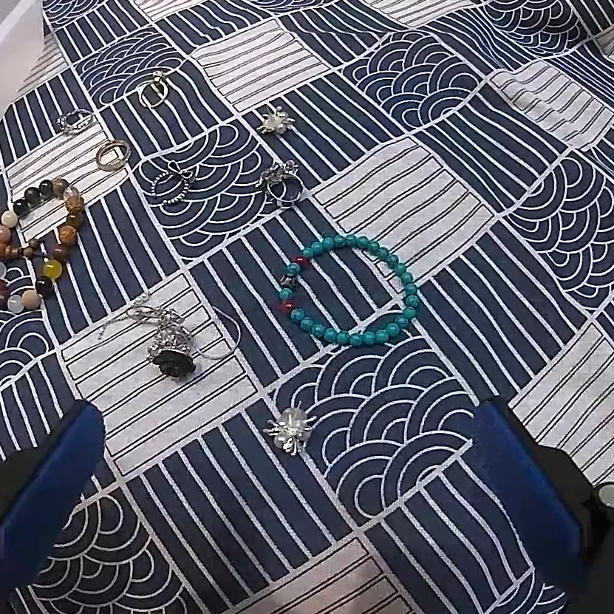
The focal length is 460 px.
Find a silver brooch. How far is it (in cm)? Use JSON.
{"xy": [288, 431], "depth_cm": 17.7}
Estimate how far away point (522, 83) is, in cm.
26.3
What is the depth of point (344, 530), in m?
0.163
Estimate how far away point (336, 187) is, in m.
0.240
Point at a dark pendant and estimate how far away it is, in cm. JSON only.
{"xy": [174, 364], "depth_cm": 19.0}
